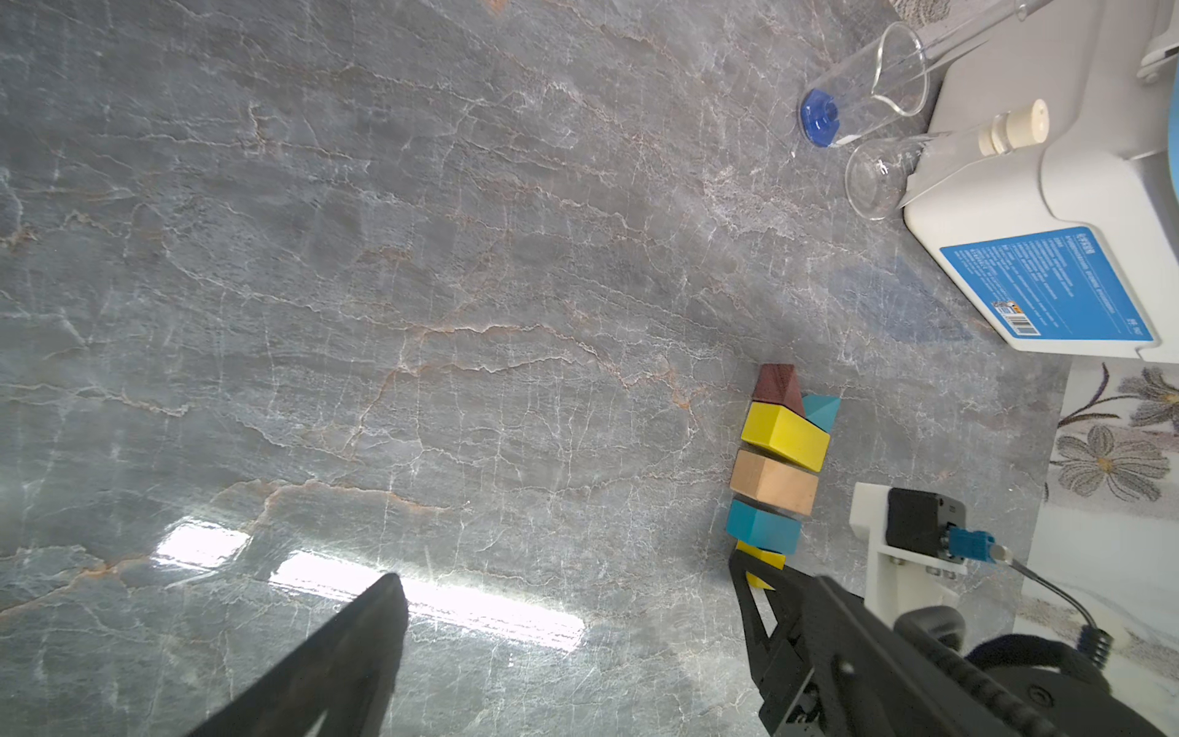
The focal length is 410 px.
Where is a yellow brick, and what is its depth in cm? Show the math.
Pixel: (775, 431)
Edge pixels: (747, 416), (826, 451)
Apparent size = sqrt((826 - 747)^2 + (451 - 416)^2) = 86 px
Actual size: about 6.6 cm
Depth = focal length * actual size / apparent size = 410 * 6.6 / 86 = 31.5 cm
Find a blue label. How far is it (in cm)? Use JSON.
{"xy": [1046, 282], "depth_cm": 38.1}
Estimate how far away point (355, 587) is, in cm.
21.0
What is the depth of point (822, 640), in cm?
8.4
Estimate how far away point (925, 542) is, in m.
0.216
